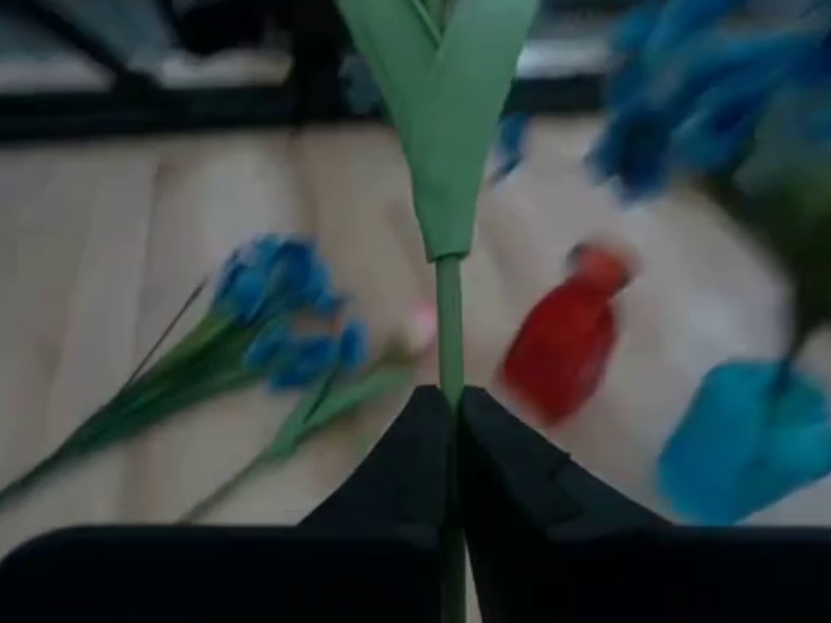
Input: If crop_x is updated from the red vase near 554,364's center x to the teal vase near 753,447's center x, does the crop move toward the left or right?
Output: Right.
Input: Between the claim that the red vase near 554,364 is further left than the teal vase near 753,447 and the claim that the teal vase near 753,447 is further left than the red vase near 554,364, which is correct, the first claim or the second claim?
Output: The first claim.
